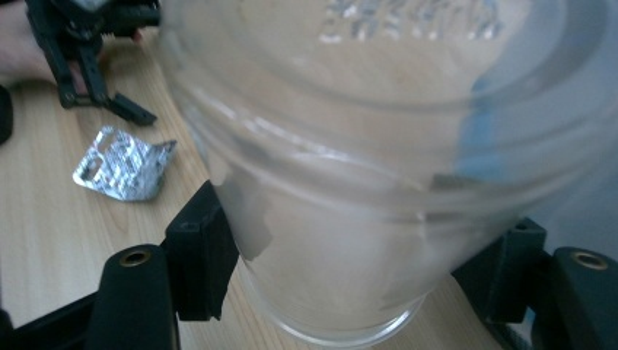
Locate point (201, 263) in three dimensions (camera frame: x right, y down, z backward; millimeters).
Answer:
(-23, 19, -69)

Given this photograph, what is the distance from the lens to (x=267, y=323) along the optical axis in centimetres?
22.4

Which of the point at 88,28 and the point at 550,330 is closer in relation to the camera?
the point at 550,330

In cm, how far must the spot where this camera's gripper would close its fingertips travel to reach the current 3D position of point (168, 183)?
21.3

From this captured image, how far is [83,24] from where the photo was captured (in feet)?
0.863

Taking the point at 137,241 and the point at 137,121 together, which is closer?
the point at 137,241

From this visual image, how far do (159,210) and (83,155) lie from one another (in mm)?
104

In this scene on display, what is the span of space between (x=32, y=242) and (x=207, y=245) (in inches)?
11.12

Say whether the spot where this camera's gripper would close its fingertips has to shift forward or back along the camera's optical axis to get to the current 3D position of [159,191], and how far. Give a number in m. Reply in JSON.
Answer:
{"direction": "forward", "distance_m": 0.163}

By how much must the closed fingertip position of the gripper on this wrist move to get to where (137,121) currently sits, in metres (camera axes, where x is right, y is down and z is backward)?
(-0.170, -0.056, -0.186)

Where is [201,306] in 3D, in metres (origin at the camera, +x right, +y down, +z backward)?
(-0.024, 0.030, -0.071)

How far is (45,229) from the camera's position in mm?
264

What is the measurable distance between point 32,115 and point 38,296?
0.192 m

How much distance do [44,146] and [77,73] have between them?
9.1 cm

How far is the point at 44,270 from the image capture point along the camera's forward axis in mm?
249

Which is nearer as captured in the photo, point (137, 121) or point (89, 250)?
point (89, 250)

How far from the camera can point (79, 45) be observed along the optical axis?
26.7 cm

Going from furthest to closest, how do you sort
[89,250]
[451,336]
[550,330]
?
[89,250], [451,336], [550,330]

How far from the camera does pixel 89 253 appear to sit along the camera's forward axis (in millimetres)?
253

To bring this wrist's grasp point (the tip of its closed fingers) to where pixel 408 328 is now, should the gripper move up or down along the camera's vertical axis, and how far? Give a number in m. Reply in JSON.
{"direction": "down", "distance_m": 0.101}

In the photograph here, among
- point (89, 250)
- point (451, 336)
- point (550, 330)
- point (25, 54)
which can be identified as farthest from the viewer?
point (25, 54)

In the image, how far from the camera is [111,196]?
269 millimetres

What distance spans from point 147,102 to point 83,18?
87 mm

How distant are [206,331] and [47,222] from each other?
172 mm

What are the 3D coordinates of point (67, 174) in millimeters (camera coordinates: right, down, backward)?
(-221, 0, -289)

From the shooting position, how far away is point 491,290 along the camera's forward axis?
73 millimetres

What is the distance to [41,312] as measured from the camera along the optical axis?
0.234 metres
